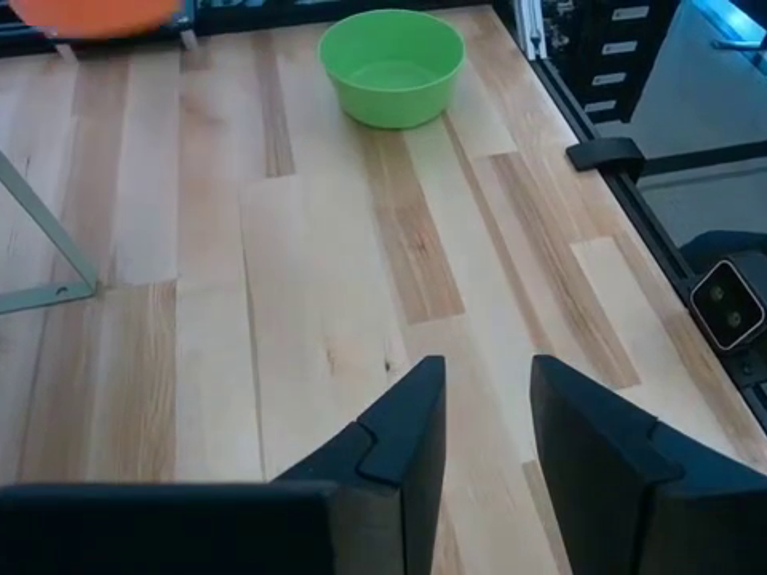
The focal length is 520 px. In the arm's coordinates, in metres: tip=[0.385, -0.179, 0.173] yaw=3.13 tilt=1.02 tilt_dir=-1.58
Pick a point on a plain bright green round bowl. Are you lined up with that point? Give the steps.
Plain bright green round bowl: pixel (393, 50)
Spot straight below the gripper: (470, 563)
Gap right in the picture ≈ -0.058 m
Gap up in the picture ≈ 0.409 m
Picture right, in the arm's axes = (cos(yaw), sin(yaw)) = (cos(3.13), sin(3.13)) = (-1.000, 0.012)
Picture up, in the arm's axes = (-sin(yaw), cos(yaw)) = (-0.012, -1.000)
Move = gap right × picture right + gap up × picture up = -0.058 × (-1.000, 0.012) + 0.409 × (-0.012, -1.000) = (0.053, -0.410) m
Goal = tip + move = (0.385, -0.179) + (0.053, -0.410) = (0.438, -0.589) m
Distance to move = √(0.053² + (-0.410)²) = 0.413 m
Lined up (within 0.02 m)? 0.413 ≥ 0.02, so no
